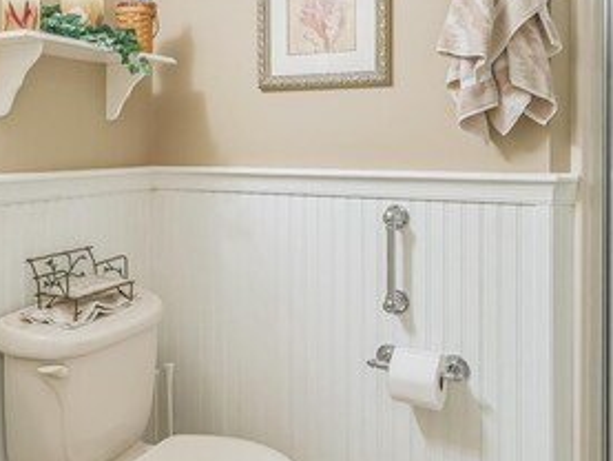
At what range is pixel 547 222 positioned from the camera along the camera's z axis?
5.53 ft

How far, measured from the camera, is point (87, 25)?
159cm

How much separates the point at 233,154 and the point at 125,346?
73 centimetres

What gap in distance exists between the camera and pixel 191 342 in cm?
216

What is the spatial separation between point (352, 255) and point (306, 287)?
18cm

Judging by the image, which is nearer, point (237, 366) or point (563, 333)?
point (563, 333)

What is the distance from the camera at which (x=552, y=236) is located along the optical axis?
1.69m

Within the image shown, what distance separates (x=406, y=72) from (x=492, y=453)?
1.05 metres

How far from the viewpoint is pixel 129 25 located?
69.6 inches

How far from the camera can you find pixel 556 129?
170cm

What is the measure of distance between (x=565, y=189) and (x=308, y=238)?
2.32 ft

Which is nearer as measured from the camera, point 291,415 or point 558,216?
point 558,216

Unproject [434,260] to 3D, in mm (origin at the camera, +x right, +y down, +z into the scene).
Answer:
(341, 72, 1802)

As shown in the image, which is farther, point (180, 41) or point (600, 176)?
point (180, 41)

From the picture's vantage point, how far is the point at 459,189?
5.73ft

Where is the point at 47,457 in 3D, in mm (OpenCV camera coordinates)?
(-630, 542, 1531)

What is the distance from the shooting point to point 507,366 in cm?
177

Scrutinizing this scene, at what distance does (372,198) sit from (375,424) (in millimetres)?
651

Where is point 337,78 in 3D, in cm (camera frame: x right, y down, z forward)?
(9, -46, 187)

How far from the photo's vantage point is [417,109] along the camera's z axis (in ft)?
5.90

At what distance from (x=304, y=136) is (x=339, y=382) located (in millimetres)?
741
